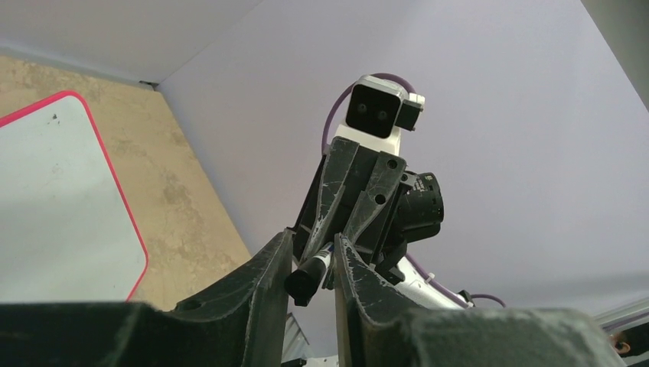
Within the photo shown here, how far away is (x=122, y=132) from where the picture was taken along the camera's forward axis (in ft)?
2.271

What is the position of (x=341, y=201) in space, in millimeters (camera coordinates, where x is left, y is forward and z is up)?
(-9, 252, -11)

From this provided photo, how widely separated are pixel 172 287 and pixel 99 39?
52.4 centimetres

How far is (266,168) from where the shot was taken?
2.852ft

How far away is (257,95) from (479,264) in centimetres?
68.5

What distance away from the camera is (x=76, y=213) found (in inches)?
15.28

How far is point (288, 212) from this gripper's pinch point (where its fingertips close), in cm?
72.6

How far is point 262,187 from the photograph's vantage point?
2.878 feet

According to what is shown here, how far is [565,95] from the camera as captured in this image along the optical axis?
0.676m

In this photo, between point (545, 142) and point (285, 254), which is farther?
point (545, 142)

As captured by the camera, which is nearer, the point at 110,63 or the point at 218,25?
the point at 110,63

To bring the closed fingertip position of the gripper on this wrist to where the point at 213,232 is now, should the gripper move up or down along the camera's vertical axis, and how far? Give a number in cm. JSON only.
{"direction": "down", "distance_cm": 8.8}

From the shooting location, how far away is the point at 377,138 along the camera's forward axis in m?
0.285

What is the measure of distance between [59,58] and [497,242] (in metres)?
1.000

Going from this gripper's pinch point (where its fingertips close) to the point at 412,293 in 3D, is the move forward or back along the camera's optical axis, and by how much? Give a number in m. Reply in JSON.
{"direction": "forward", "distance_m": 0.256}

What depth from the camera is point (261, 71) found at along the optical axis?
846mm

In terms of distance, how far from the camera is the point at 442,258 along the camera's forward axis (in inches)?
30.54

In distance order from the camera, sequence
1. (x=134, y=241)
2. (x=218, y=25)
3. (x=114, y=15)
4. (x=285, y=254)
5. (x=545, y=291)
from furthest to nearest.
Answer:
1. (x=218, y=25)
2. (x=545, y=291)
3. (x=114, y=15)
4. (x=134, y=241)
5. (x=285, y=254)

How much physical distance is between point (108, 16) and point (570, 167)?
0.982m

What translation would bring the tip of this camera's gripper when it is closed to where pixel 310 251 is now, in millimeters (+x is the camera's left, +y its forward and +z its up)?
(4, 49, -15)

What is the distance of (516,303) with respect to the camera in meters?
0.744

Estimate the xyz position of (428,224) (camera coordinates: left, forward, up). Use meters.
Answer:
(-0.100, 0.331, -0.038)

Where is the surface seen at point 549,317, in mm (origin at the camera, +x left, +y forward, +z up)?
(-23, 34, -14)

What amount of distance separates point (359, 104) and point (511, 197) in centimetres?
59.4

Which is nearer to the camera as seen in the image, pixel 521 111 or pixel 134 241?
pixel 134 241

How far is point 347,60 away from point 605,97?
0.545 meters

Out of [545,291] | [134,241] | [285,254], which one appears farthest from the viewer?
[545,291]
